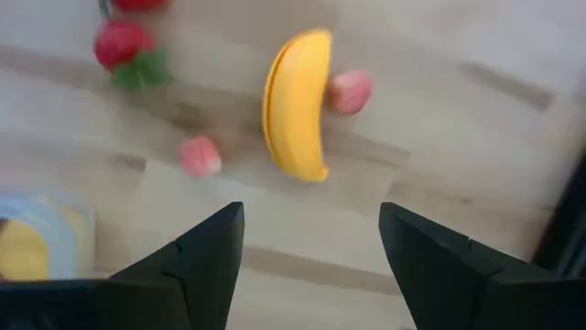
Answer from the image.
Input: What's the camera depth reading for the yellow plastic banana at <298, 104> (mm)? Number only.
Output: 174
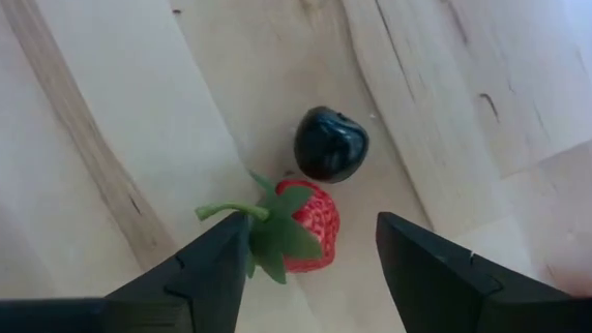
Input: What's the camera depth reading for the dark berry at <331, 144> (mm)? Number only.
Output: 107
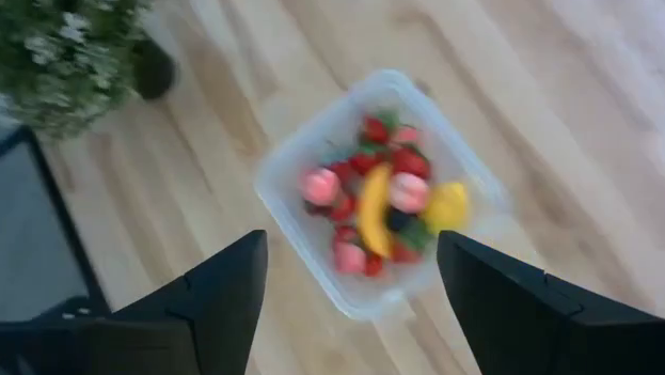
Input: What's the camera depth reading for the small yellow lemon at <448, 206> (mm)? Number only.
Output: 329
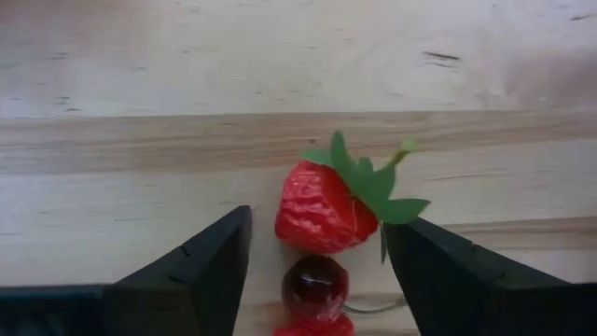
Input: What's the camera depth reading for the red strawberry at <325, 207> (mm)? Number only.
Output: 88
